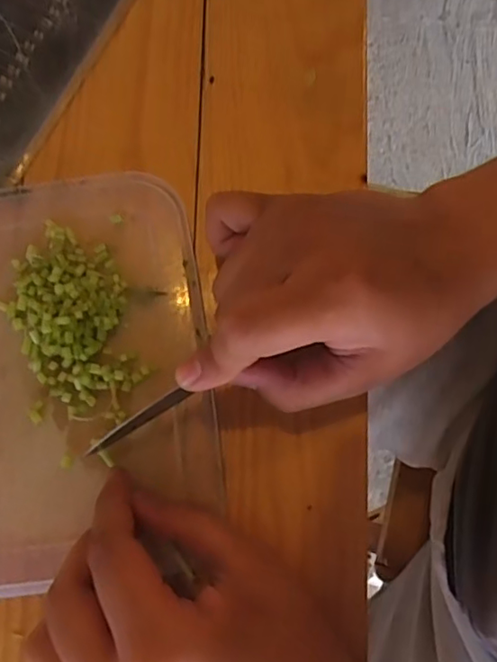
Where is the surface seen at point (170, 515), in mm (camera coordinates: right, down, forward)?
(-34, 80, 244)

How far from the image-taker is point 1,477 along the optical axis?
26.7 cm

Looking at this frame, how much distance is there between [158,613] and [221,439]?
0.298ft

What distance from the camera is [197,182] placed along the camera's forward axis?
30.2 centimetres

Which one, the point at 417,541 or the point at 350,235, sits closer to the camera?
the point at 350,235

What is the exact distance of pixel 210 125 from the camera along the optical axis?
1.008 feet

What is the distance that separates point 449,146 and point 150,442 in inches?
40.24

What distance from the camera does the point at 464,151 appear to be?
109.9 cm

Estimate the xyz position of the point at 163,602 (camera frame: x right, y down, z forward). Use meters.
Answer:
(-0.030, 0.097, 0.201)

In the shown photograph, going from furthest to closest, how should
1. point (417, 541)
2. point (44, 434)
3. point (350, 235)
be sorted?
point (417, 541), point (44, 434), point (350, 235)

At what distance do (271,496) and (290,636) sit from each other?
67mm

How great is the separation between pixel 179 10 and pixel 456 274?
0.683 feet

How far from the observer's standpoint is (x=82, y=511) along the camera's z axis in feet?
0.867

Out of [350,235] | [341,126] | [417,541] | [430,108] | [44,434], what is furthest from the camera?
[430,108]

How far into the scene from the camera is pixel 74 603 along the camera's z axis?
0.216m

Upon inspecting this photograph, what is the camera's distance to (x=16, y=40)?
1.025ft

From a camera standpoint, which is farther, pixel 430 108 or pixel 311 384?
pixel 430 108

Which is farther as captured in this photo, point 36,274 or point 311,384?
point 36,274

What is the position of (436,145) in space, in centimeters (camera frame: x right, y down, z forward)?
(35.8, -35.4, 110.6)

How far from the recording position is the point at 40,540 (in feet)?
0.857

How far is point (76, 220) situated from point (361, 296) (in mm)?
157

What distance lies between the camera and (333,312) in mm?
204

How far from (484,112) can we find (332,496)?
107.0cm
